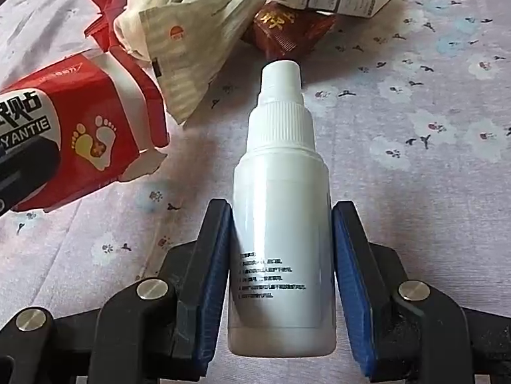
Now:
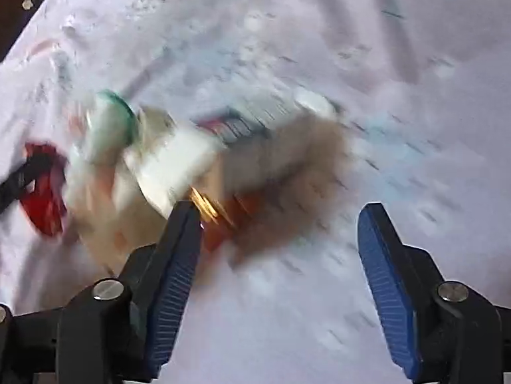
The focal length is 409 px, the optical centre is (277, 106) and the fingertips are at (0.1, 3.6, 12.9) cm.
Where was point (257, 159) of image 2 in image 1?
out of view
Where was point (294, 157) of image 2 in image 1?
[360, 9]
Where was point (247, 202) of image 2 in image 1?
[313, 31]
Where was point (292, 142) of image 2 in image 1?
out of view
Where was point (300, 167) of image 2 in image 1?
[363, 20]
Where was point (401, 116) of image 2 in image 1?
[457, 0]
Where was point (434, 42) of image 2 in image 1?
out of view
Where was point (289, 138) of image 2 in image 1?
out of view
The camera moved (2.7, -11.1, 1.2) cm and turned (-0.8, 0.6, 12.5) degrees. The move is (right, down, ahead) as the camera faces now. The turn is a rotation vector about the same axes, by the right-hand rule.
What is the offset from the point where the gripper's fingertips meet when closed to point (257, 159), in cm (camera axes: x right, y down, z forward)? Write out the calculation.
Match in image 1: out of view, so can't triangulate
Depth ~ 22.7 cm
Right of the camera = (x - centre x) * depth / focal length = (257 - 277) * 22.7 / 409 = -1.1 cm
Down from the camera = (y - centre y) * depth / focal length = (159 - 106) * 22.7 / 409 = 2.9 cm
From the fingertips = (right, down, depth) - fingertips = (-1.1, 2.9, 22.7) - (0.1, 3.6, 12.9) = (-1.2, -0.7, 9.8) cm
Between the fingers? no
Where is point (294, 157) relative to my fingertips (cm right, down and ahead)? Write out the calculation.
Match in image 1: (360, 9)
Lens distortion: small
Without the rotation = (360, 9) rotated by (0.8, -0.6, -12.5) degrees = (332, -12)
Shift in y = -12 - 157 = -169 px
Pixels from centre = -12 - 106 = -118 px
Depth = (focal length * move down - pixels from centre * move ahead) / shift = (409 * (-11.1) - (-118) * 1.2) / (-169) = (-4539.9 - (-141.6)) / (-169) = -4398.3 / (-169) = 26.0 cm
Right of the camera = (x - centre x) * depth / focal length = (294 - 277) * 26.0 / 409 = 1.1 cm
Down from the camera = (y - centre y) * depth / focal length = (157 - 106) * 26.0 / 409 = 3.2 cm
From the fingertips = (right, down, depth) - fingertips = (1.1, 3.2, 26.0) - (0.1, 3.6, 12.9) = (1.0, -0.4, 13.1) cm
Between the fingers? no
